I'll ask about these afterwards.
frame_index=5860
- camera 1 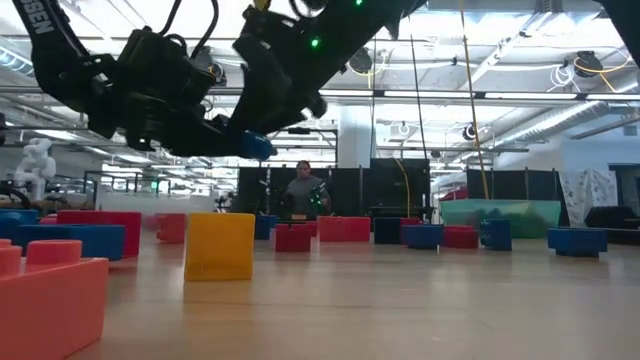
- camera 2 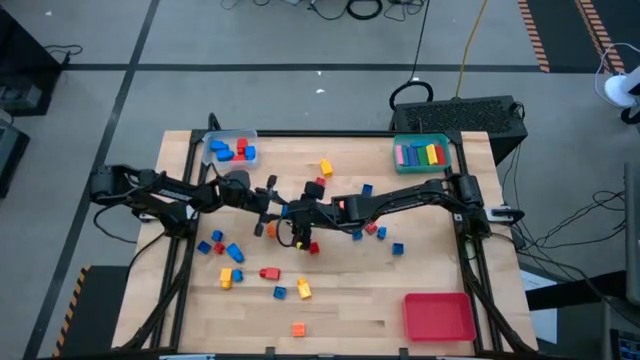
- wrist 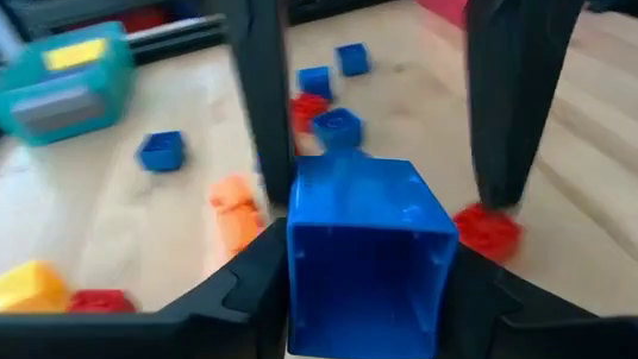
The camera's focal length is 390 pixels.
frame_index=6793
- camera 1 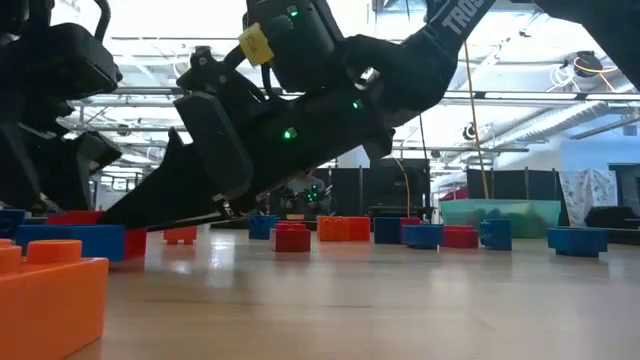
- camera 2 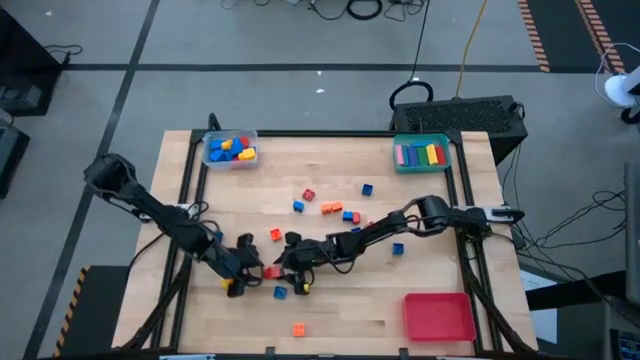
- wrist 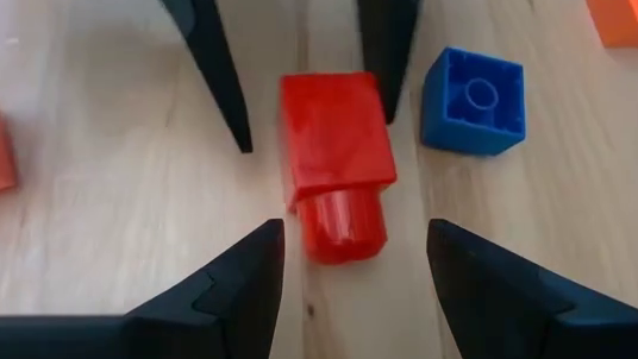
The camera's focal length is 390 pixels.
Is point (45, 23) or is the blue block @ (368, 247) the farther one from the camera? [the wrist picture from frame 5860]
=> point (45, 23)
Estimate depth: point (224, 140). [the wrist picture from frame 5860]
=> 365 mm
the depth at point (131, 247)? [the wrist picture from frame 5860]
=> 278 mm
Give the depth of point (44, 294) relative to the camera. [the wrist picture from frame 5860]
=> 224 mm
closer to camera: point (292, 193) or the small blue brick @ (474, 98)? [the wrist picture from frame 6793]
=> point (292, 193)
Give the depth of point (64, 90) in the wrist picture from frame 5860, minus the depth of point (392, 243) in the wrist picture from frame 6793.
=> 260 mm
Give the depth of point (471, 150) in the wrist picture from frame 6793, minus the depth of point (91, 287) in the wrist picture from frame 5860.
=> -104 mm
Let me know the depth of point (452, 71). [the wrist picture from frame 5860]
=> 388 mm
